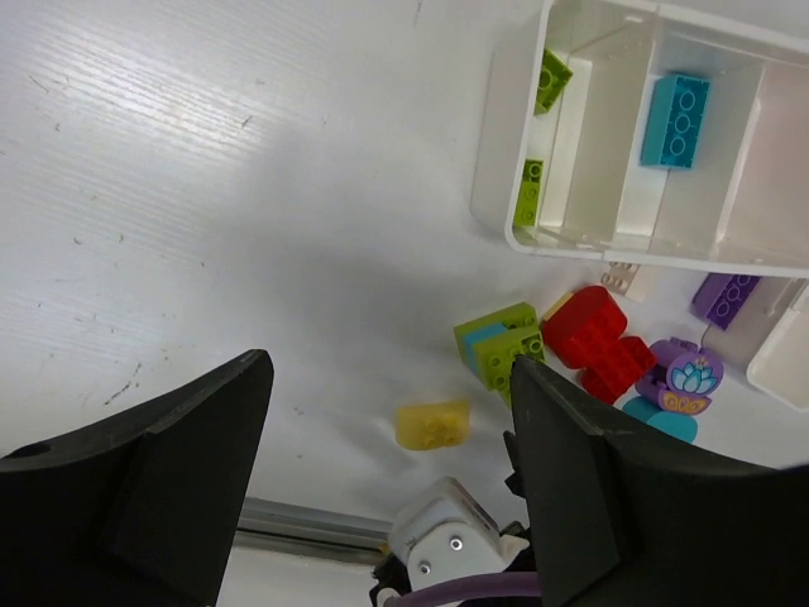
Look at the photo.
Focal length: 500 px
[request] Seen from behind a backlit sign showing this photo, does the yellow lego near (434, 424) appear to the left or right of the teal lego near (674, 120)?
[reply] Right.
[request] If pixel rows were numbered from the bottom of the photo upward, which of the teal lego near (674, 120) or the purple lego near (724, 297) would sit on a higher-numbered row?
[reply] The teal lego.
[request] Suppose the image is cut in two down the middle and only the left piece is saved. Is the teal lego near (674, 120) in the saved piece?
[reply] No.
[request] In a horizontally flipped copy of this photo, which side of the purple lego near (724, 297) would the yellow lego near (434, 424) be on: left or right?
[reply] Right.
